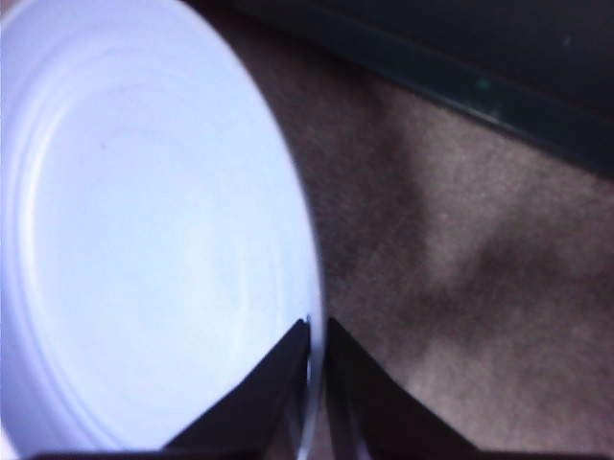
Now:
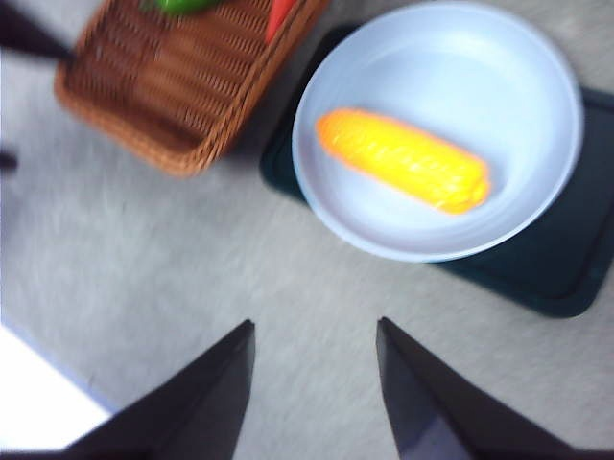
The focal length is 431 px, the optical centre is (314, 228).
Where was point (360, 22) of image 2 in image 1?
out of view
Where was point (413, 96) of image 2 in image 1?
out of view
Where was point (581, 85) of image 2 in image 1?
out of view
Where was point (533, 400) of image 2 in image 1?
out of view
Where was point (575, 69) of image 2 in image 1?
out of view
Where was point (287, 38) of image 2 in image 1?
out of view
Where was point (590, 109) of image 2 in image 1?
out of view
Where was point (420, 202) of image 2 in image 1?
out of view
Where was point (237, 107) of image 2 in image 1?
out of view
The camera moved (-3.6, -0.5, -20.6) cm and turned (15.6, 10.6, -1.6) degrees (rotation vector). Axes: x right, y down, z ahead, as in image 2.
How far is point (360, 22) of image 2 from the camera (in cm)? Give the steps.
Same point in image 1: out of view, so can't triangulate
Depth by eye ≈ 38.2 cm
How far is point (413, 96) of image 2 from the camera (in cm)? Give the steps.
Same point in image 1: out of view, so can't triangulate
Depth by eye ≈ 35.0 cm
